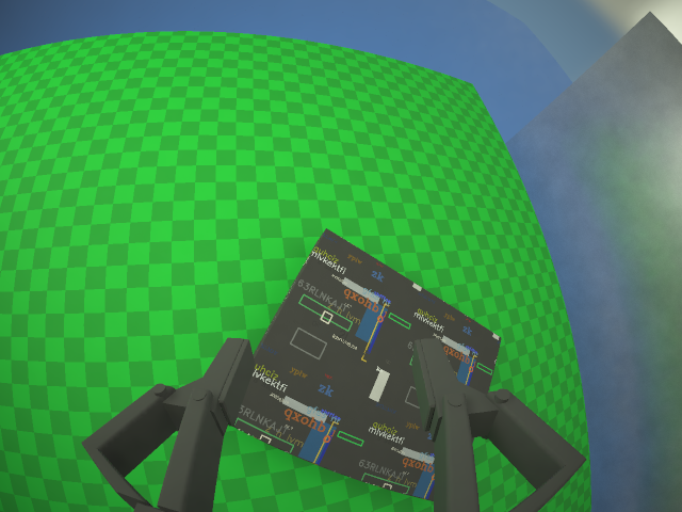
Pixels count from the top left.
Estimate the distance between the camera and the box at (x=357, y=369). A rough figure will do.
about 20 centimetres

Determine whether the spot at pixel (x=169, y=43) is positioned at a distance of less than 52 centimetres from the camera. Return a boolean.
true

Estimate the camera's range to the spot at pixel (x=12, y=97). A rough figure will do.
about 19 centimetres

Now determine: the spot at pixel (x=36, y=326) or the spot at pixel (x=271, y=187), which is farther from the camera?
the spot at pixel (x=271, y=187)

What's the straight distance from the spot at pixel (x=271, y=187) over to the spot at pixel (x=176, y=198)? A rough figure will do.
about 8 centimetres

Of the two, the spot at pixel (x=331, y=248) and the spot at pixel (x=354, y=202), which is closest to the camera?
the spot at pixel (x=331, y=248)

